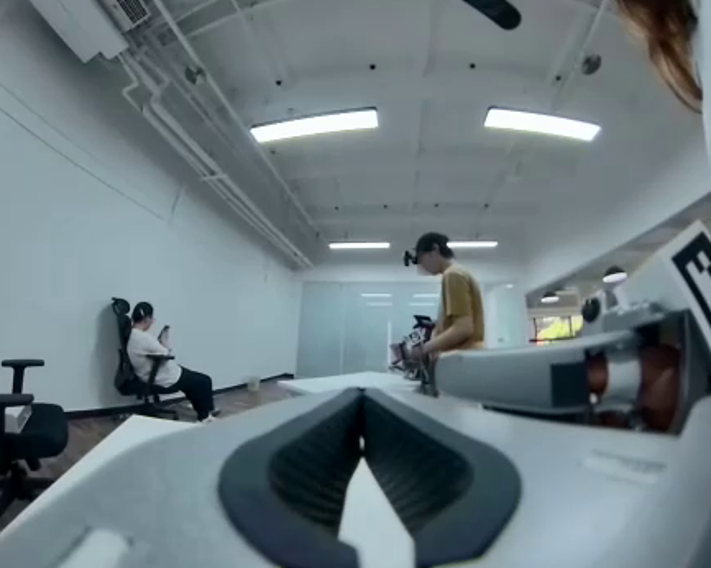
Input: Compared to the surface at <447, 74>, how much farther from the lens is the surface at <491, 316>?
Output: 3.00 metres
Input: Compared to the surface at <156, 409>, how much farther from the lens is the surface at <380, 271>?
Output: 3.50 metres
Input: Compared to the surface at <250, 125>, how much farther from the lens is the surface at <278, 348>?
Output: 2.07 metres
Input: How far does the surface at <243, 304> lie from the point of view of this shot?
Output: 3.72 metres
